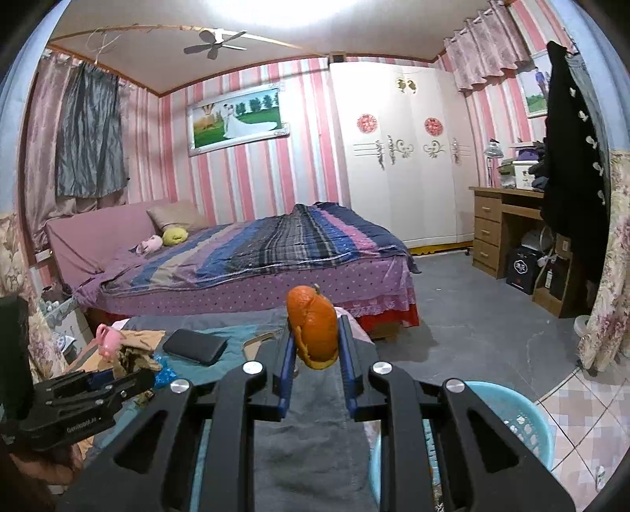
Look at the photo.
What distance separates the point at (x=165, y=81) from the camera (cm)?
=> 206.5 centimeters
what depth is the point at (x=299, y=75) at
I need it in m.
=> 2.404 meters
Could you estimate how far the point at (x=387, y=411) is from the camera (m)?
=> 0.061 meters
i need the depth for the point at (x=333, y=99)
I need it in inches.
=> 99.1 inches
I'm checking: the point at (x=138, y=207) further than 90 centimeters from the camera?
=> yes
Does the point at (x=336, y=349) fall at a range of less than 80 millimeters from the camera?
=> no
